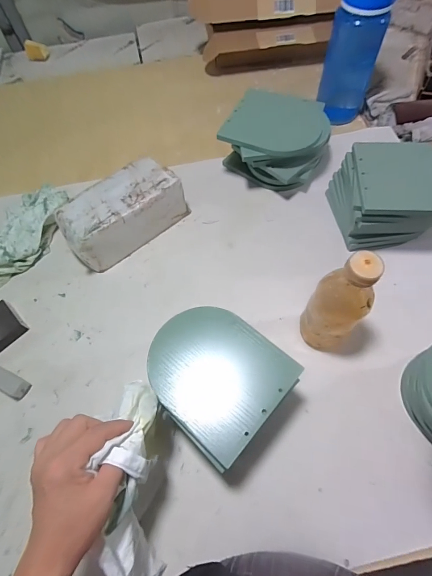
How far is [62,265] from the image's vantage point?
2.067 ft

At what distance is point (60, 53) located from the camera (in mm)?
1000

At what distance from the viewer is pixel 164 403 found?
0.390 metres

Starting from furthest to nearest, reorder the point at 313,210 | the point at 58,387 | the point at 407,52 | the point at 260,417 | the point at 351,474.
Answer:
the point at 407,52
the point at 313,210
the point at 58,387
the point at 351,474
the point at 260,417

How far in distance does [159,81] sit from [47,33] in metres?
0.441

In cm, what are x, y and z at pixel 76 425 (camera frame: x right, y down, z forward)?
(-13.8, 13.6, 32.5)

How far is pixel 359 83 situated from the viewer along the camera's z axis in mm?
710

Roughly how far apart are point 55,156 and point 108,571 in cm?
78.9

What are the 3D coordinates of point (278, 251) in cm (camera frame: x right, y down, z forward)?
(11.9, -7.0, 62.8)

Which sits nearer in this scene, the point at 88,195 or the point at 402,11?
the point at 88,195

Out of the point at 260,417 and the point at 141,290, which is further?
the point at 141,290

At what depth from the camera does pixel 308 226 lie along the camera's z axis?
649 mm

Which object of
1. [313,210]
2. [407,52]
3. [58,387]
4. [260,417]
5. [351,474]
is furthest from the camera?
[407,52]

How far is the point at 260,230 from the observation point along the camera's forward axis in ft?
2.138

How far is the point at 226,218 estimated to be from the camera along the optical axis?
0.678 metres

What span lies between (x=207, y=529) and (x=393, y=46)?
129.7 centimetres

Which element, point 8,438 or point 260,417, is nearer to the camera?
point 260,417

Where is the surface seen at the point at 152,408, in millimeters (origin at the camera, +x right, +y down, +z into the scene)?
(-70, 133, 362)

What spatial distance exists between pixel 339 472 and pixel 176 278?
390mm

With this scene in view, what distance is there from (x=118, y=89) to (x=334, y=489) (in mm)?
991

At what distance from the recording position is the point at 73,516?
27.0cm

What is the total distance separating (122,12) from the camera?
3.355ft

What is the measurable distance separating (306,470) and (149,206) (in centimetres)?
48.5
